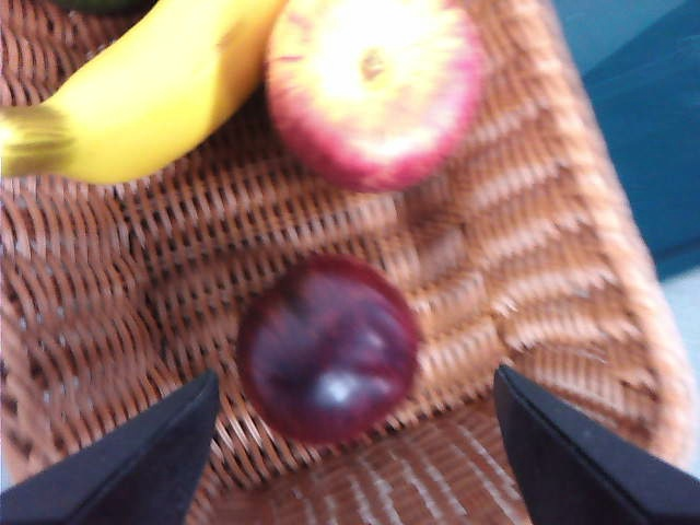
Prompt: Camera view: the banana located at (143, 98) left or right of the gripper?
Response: Left.

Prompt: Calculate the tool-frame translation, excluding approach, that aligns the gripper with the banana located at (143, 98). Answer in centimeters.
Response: Left: 6.4 cm; up: 6.5 cm.

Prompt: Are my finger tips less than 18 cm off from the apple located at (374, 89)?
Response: Yes.

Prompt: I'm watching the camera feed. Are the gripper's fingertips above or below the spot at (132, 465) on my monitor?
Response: Above.

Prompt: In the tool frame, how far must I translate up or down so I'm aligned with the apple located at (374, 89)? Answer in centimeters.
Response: Up: 6.8 cm.

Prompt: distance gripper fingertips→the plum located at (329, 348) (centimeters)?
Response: About 1.7 cm.

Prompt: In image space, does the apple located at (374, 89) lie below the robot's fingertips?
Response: No.

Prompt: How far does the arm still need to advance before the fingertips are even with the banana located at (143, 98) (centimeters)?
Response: About 4.8 cm.

